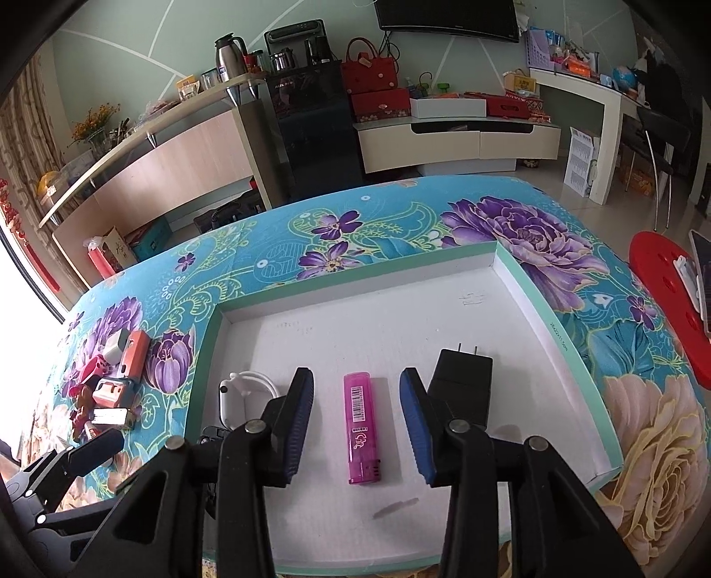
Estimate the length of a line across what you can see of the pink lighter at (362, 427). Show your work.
True size ≈ 1.9 cm
Edges: (346, 428), (375, 427)
Size in the image = √((375 − 346)² + (428 − 427)²) = 29 px
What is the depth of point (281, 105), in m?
0.907
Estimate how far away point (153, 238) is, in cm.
135.9
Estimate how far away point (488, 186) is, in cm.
36.5
